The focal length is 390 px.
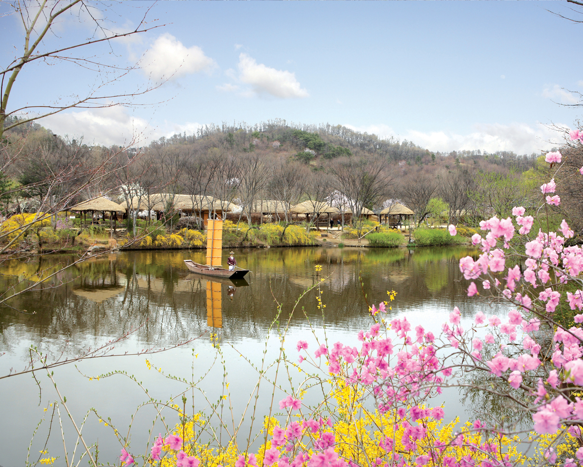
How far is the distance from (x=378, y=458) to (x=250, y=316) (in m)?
7.40

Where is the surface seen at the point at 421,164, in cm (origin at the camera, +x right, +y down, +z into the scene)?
(2565, -1361, 7788)

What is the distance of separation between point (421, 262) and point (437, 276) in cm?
512

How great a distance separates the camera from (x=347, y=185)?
35875mm

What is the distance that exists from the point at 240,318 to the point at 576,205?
850 cm

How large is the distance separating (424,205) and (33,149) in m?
40.6

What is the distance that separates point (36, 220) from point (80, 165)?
1.56ft

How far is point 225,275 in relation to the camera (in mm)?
15094

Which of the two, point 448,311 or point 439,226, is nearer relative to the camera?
point 448,311

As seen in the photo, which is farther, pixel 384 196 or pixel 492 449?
pixel 384 196

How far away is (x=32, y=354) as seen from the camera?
7.01 metres

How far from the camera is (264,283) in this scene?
1445 cm

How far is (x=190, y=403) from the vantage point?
538 cm

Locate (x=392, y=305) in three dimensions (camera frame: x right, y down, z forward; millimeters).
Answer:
(2925, 2080, 11445)

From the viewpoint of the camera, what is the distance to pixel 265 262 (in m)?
21.1

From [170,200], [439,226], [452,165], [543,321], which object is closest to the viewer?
[543,321]

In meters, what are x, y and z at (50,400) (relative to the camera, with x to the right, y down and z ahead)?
(-3.35, 2.33, 5.50)

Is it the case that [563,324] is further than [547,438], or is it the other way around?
[563,324]

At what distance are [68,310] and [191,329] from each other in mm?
3765

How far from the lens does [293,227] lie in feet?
102

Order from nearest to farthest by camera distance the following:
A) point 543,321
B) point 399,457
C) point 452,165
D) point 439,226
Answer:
point 543,321
point 399,457
point 439,226
point 452,165

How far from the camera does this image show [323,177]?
42.3 metres

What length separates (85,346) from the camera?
7.38 meters
